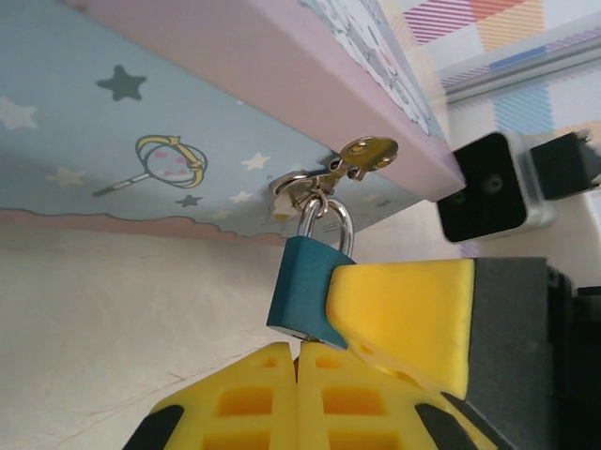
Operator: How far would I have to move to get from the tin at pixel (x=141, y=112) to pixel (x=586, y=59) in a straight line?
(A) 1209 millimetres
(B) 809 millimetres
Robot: B
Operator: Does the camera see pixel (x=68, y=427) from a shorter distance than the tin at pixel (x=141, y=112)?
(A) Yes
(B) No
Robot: B
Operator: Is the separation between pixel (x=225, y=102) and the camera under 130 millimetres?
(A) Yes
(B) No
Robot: A
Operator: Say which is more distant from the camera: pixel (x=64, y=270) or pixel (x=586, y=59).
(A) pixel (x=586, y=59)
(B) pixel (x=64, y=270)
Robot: A
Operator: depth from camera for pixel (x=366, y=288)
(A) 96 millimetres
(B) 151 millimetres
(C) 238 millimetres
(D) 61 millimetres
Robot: A
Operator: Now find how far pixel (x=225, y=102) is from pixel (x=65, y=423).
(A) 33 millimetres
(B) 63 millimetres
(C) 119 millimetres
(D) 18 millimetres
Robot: C
